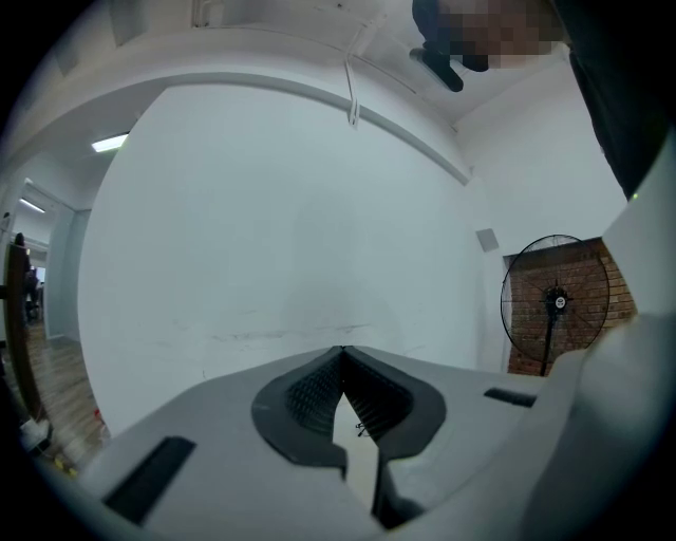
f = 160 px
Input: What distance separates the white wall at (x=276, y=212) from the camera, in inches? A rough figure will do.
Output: 18
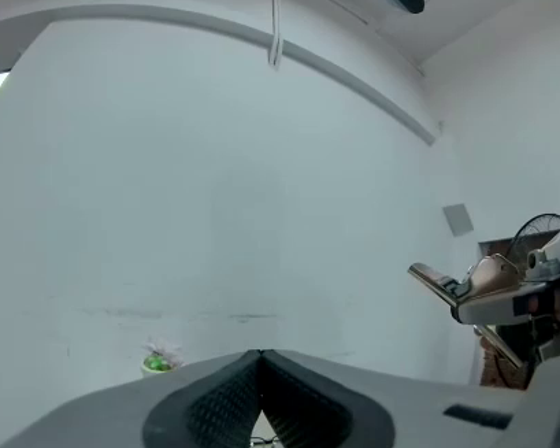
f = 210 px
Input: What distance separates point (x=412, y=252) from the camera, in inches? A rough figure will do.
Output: 36
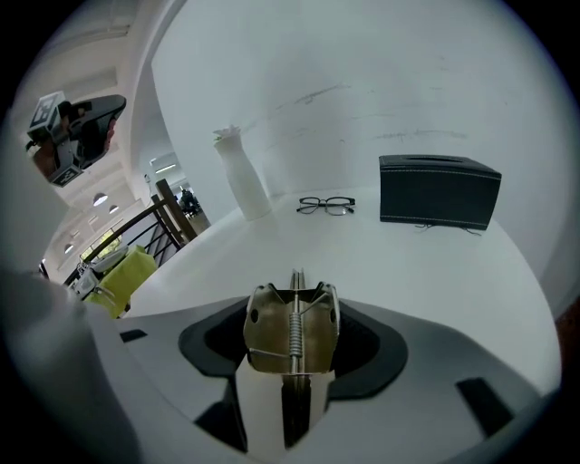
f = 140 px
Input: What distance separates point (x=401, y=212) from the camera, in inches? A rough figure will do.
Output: 7
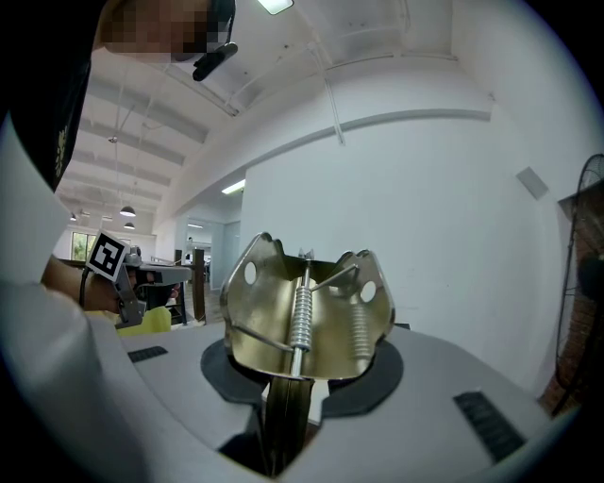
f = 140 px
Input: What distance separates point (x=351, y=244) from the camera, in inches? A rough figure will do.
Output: 32
